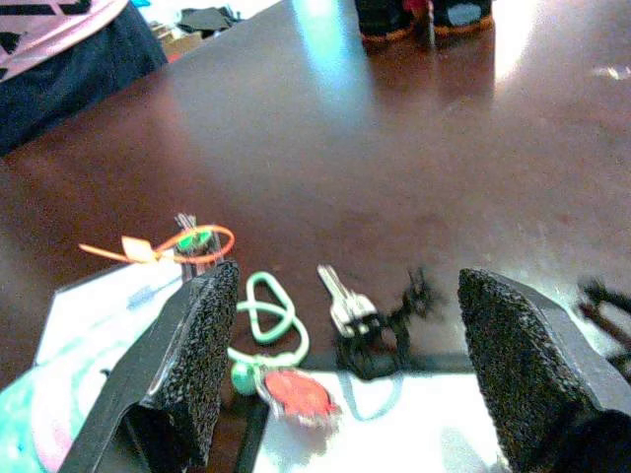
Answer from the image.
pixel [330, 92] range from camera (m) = 0.387
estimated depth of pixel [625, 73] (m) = 0.288
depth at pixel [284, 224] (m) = 0.254
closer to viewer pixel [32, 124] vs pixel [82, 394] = pixel [82, 394]
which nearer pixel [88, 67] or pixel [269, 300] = pixel [269, 300]
